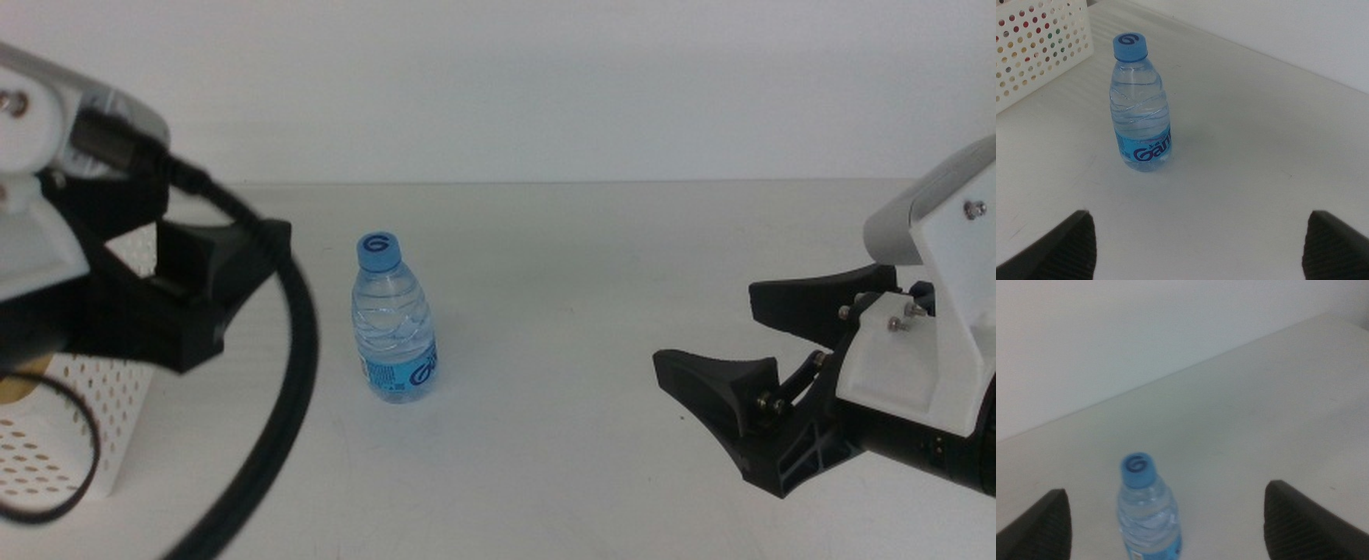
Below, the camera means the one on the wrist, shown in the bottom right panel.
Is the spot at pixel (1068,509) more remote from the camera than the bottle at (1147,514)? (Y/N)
N

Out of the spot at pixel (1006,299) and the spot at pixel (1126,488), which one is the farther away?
the spot at pixel (1006,299)

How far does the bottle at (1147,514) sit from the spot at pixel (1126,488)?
around 35 mm

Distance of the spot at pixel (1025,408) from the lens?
around 565 mm

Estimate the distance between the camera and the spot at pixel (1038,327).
around 506 mm

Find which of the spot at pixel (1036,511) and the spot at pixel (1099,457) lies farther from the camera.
the spot at pixel (1099,457)

